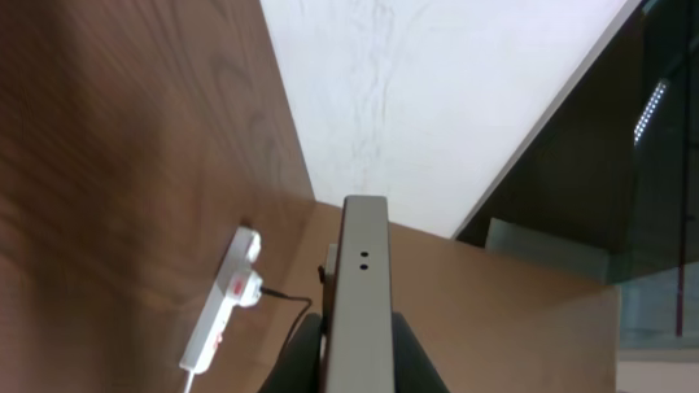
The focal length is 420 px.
**Quick check: how far is the surface at <582, 361> from the surface at <475, 145>, in inches? Roughly is fine.**
24

**Estimate how far from the lens the surface at <475, 145> is. Measure in inches. Roughly is fine.**
25

**closest to cam between the surface at <95, 333> and the surface at <378, 171>?**
surface at <95, 333>

**If I drew a straight line from the surface at <585, 385> to the surface at <437, 249>, how long would it be, in inches? Roughly is fine.**
17

**So how much further back is the surface at <437, 249> than the surface at <490, 136>, then, in inches? Roughly is fine.**
18

